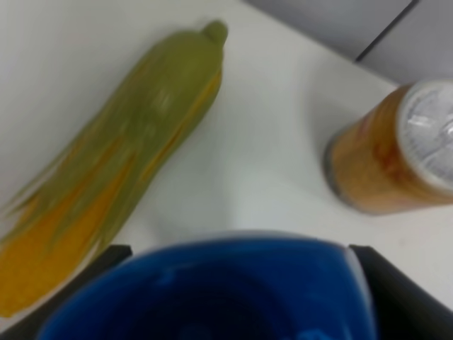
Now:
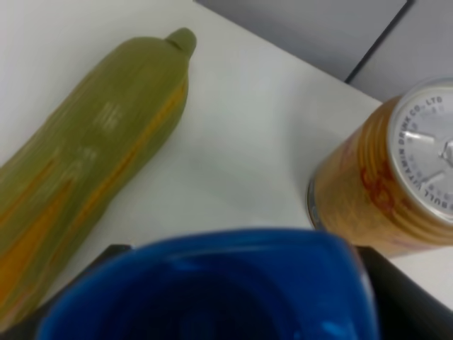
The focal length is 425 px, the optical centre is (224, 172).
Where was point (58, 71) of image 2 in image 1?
[106, 54]
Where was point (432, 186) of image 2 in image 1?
[432, 160]
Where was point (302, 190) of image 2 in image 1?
[319, 159]
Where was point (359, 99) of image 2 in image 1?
[369, 77]
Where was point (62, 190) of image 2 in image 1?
[128, 162]
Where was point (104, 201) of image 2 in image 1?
[157, 170]
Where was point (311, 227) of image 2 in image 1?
[326, 190]
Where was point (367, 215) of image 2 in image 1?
[377, 182]
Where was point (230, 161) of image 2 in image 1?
[257, 133]
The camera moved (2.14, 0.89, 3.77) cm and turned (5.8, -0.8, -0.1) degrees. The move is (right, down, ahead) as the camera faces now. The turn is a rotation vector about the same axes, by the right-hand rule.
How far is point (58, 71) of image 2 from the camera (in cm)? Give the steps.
In image 1: (106, 54)
Lens distortion: small
With the camera's turn undone = (106, 54) rotated by (-5.8, 0.8, 0.1) degrees = (115, 99)
Parallax in x = 115 - 58 = 57 px
Pixels from centre = 115 - 224 = -109 px
Depth = (focal length * move right - pixels from centre * move ahead) / parallax = (425 * 2.14 - (-109) * 3.77) / 57 = (909.5 - (-410.93)) / 57 = 1320.43 / 57 = 23.2 cm
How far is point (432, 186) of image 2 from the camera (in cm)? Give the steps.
In image 1: (432, 160)
Lens distortion: small
With the camera's turn undone = (432, 160) rotated by (-5.8, 0.8, 0.1) degrees = (440, 204)
Parallax in y = 204 - 186 = 18 px
Pixels from centre = 204 - 172 = 32 px
Depth = (focal length * move down - pixels from centre * move ahead) / parallax = (425 * 0.89 - 32 * 3.77) / 18 = (378.25 - 120.64) / 18 = 257.61 / 18 = 14.3 cm
